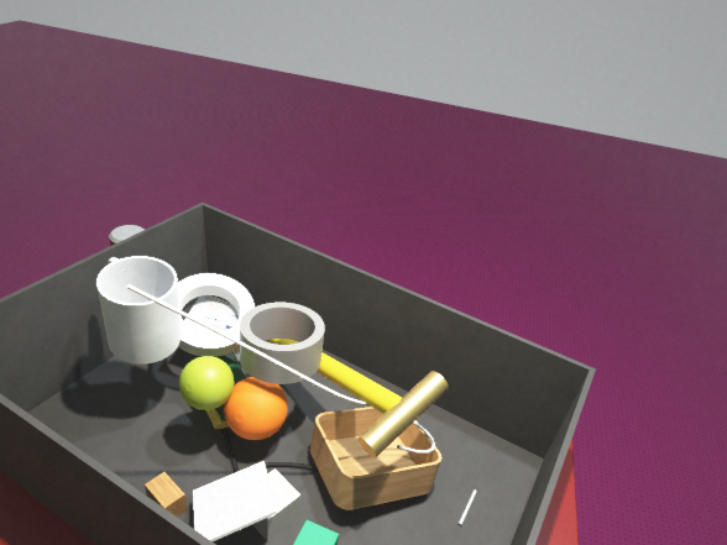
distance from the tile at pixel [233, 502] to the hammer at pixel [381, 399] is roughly 189mm
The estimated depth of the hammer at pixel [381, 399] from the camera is 569mm.
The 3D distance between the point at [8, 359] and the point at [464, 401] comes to 569mm.
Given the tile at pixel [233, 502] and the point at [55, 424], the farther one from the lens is the point at [55, 424].
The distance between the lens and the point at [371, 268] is 2602mm.
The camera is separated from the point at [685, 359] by 2291mm.
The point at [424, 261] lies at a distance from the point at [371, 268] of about 292mm.
